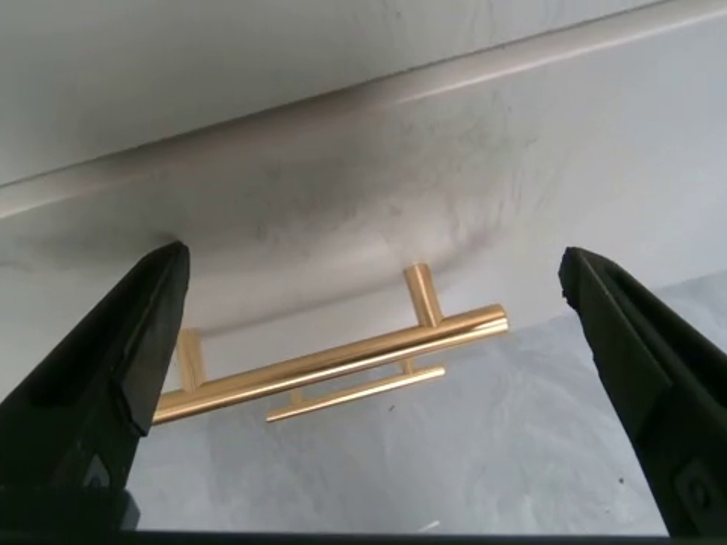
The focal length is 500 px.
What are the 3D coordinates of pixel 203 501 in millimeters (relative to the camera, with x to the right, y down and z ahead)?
(-197, 282, 598)

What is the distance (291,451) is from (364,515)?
114 millimetres

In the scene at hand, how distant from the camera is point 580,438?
599mm

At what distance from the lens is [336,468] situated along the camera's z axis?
1.973ft

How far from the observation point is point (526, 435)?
1.975 feet

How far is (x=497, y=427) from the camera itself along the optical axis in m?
0.605

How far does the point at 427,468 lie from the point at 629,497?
0.238 metres

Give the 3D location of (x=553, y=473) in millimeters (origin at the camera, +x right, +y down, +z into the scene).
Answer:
(225, 239, 596)

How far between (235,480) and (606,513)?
1.455ft

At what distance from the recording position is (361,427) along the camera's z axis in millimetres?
611

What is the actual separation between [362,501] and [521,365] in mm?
254

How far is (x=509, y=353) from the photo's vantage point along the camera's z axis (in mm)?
621

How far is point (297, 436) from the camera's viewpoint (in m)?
0.612

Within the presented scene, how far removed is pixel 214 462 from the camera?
609mm

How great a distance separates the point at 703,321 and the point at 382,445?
1.386ft

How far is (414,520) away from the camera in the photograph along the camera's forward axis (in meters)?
0.589

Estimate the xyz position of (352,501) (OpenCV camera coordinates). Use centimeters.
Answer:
(-1.4, 27.5, 59.2)

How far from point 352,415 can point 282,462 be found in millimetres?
103
